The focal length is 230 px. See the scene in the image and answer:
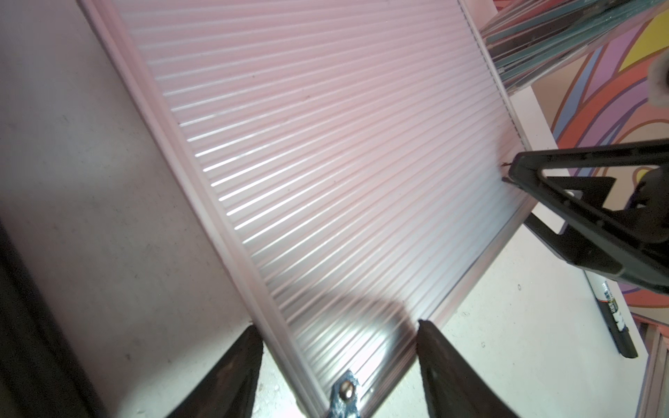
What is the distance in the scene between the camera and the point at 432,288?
104 millimetres

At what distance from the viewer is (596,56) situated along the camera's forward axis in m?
0.311

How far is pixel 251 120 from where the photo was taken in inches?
3.25

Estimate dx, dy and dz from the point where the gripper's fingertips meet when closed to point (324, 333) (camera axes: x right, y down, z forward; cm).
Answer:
(-0.4, -0.9, -1.4)

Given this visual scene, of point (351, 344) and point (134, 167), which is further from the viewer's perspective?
point (134, 167)

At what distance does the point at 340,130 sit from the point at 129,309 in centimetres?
12.2

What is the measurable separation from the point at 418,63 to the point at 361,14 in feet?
0.124

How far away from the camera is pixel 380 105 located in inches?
4.33

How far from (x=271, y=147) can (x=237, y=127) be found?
0.041 feet

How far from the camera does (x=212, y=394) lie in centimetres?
6.4

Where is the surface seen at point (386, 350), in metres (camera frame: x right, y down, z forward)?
(0.020, 0.052, 0.090)

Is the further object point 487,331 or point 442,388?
point 487,331

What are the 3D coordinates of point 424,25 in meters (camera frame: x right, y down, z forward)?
(0.053, -0.099, 0.137)

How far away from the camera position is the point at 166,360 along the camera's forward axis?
11.0cm

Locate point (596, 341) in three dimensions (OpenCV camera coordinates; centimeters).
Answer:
(31.9, 15.6, 28.5)

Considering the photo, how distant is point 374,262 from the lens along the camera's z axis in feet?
0.308

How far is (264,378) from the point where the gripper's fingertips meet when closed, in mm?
61

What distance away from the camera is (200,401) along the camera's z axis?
0.062 metres

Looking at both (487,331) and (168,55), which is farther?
(487,331)

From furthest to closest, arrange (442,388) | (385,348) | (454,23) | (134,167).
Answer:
1. (454,23)
2. (134,167)
3. (385,348)
4. (442,388)

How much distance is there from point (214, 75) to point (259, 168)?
0.108ft

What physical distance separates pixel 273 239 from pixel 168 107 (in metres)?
0.050

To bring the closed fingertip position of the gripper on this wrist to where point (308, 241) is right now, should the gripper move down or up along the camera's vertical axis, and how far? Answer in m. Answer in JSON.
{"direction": "up", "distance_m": 0.038}

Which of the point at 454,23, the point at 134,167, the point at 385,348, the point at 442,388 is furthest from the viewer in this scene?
the point at 454,23

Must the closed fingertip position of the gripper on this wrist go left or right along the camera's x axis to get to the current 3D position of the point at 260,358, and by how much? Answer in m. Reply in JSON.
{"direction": "left", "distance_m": 0.030}

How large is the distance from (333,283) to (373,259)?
19 mm

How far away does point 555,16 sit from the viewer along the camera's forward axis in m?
0.213
